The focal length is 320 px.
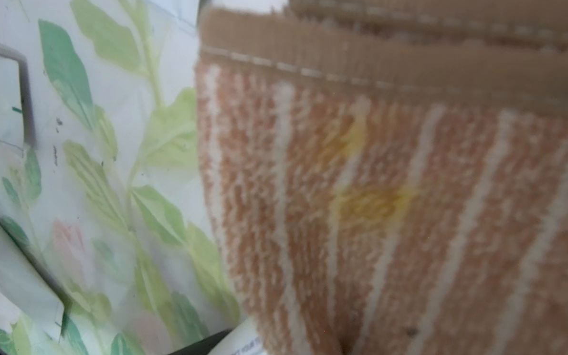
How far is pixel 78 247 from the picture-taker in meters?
0.21

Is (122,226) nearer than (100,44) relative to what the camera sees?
No

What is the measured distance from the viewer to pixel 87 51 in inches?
6.04

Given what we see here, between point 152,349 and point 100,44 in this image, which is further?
point 152,349

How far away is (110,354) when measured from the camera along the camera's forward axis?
22.5 cm

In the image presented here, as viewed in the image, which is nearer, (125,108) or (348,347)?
(348,347)

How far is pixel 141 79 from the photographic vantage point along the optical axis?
0.460ft

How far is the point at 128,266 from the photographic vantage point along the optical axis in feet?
0.60

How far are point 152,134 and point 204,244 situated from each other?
5.0cm

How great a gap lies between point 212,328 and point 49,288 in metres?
0.14

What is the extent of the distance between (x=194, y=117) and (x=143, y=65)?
0.03m

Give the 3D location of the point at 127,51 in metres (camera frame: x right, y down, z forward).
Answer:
(-0.064, -0.048, 0.140)

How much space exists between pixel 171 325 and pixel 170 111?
10.7 centimetres

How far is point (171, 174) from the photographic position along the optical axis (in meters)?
0.15

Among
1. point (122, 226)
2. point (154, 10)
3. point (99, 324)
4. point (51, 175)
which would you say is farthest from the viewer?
point (99, 324)

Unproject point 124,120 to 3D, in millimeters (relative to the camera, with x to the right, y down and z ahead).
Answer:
(-70, -24, 152)

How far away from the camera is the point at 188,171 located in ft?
0.46

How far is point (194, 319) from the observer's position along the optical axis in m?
0.17

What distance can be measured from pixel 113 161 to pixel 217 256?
6.9 centimetres

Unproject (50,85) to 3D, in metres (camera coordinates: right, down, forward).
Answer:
(-0.117, -0.043, 0.176)

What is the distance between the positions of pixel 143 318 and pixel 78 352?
0.339ft

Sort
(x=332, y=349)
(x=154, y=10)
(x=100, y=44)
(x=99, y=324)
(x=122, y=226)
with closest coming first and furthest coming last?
1. (x=332, y=349)
2. (x=154, y=10)
3. (x=100, y=44)
4. (x=122, y=226)
5. (x=99, y=324)

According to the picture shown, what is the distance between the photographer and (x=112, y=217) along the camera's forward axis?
0.18m
